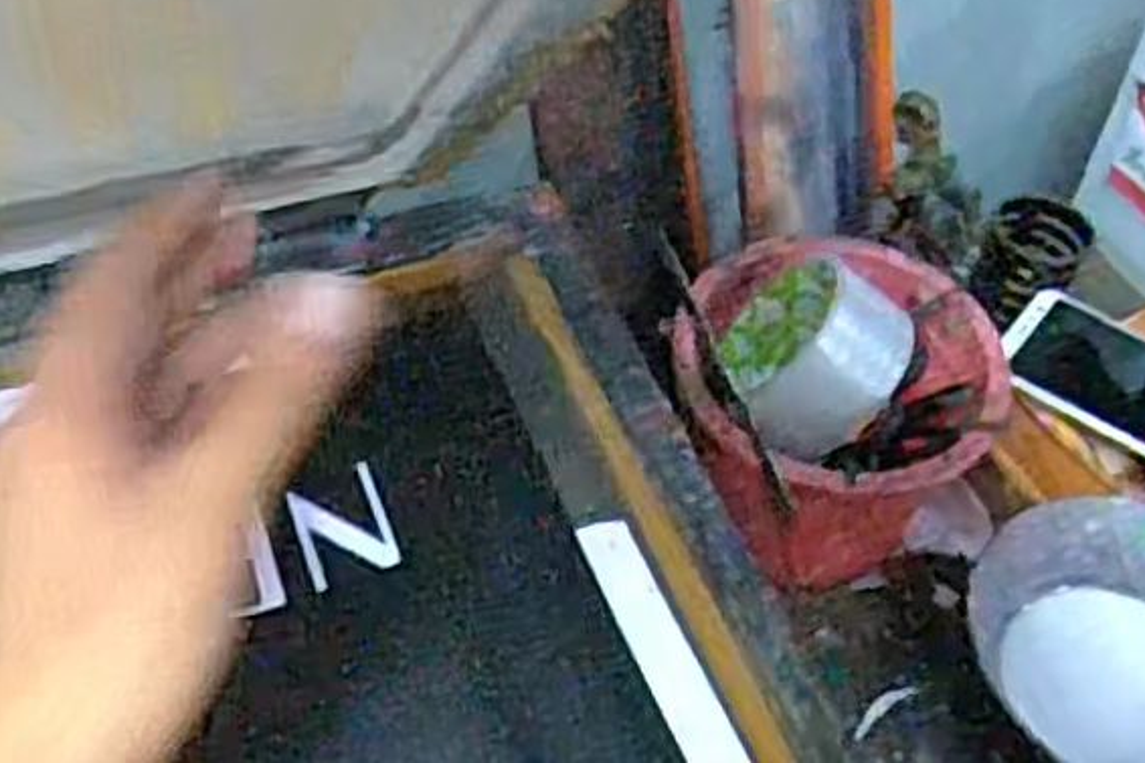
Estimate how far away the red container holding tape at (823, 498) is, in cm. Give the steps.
Endpoints: (829, 235), (829, 587)
Actual span ≈ 17.1 cm
Span in the image = 587 − 235 = 352 px
Focal length ≈ 1360 px
Distance = focal length × actual span / span in the image = 1360 × 17.1 / 352 = 66.1 cm
